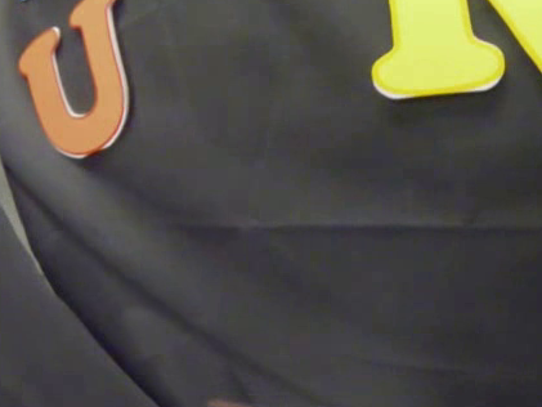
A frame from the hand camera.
Q1. What's the difference between how far the spot at pixel (310, 229) is and how far the spot at pixel (522, 217) is from the camera? Answer in cm. Use a full sentence.
A1. The depth offset of the spot at pixel (310, 229) relative to the spot at pixel (522, 217) is 16.1 centimetres.

Q2. What's the difference between how far the spot at pixel (357, 388) is and how far the spot at pixel (404, 206) is from the camera? Answer in cm. Use a full sentence.
A2. The depth offset of the spot at pixel (357, 388) relative to the spot at pixel (404, 206) is 29.9 centimetres.

Q3. What's the difference between how far the dark cloth wall at (434, 256) is and how far the spot at pixel (371, 8) is from the camera? Answer in cm. Use a full sentence.
A3. The depth offset of the dark cloth wall at (434, 256) relative to the spot at pixel (371, 8) is 13.2 centimetres.

Q4. Checking: how far is the spot at pixel (379, 219) from my camera right now? Answer in cm. Use a full sentence.
A4. Seen from the camera, the spot at pixel (379, 219) lies at a depth of 48.1 centimetres.

Q5. How far into the scene is the spot at pixel (352, 98), counting from the camera? Answer in cm. Use a full sentence.
A5. The photo places the spot at pixel (352, 98) at a depth of 40.7 centimetres.

Q6. Can you estimate how far the dark cloth wall at (434, 256) is from the spot at pixel (371, 8)? Answer in cm. Use a full sentence.
A6. The real-world distance between the spot at pixel (371, 8) and the dark cloth wall at (434, 256) is approximately 34.0 centimetres.

